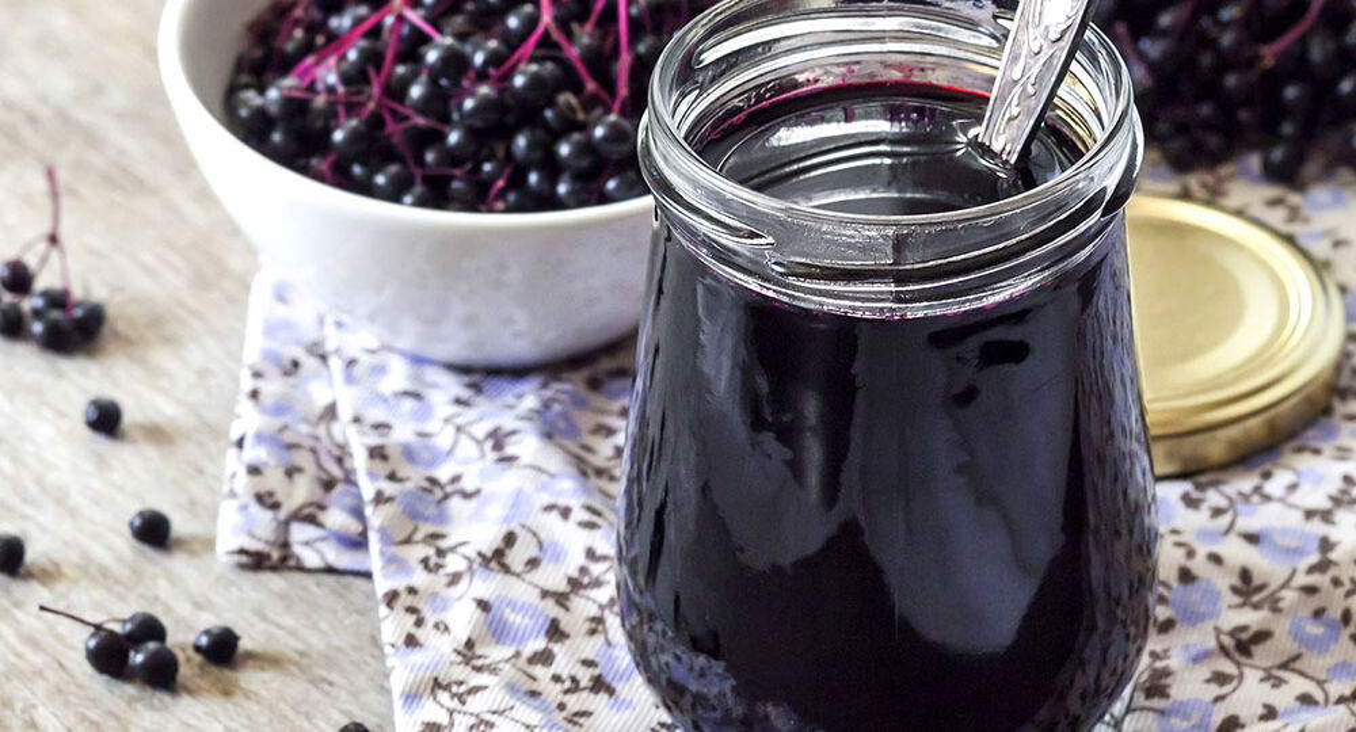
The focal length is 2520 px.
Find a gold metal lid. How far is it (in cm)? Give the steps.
Position in the image: (1227, 331)
Endpoints: (1198, 204), (1252, 450)
Size in pixels = √((1252 − 1198)² + (450 − 204)²) = 252 px
Actual size ≈ 3.7 cm
Depth = focal length × actual size ÷ size in pixels = 2520 × 3.7 ÷ 252 = 37.0 cm
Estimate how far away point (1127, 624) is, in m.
0.293
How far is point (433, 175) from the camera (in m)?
0.364
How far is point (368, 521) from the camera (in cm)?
35.1
